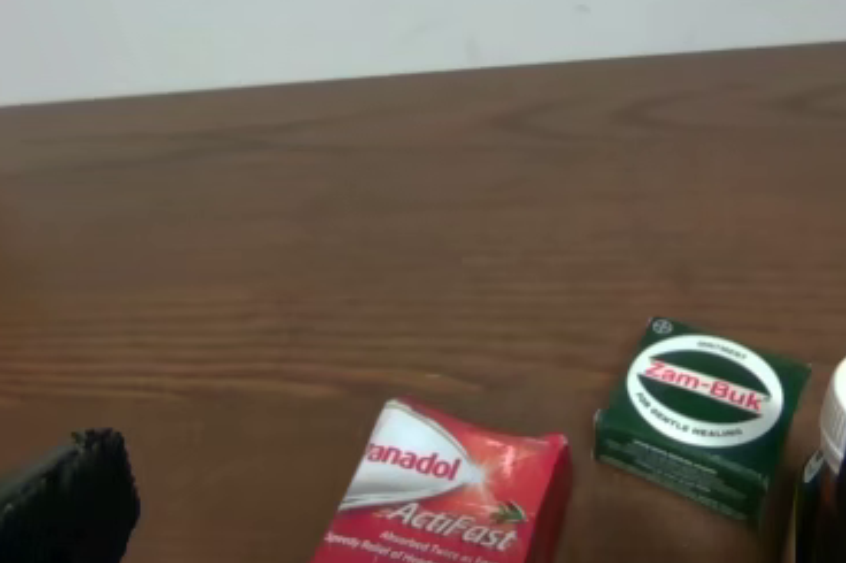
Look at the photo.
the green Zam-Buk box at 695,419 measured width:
6.0 cm.
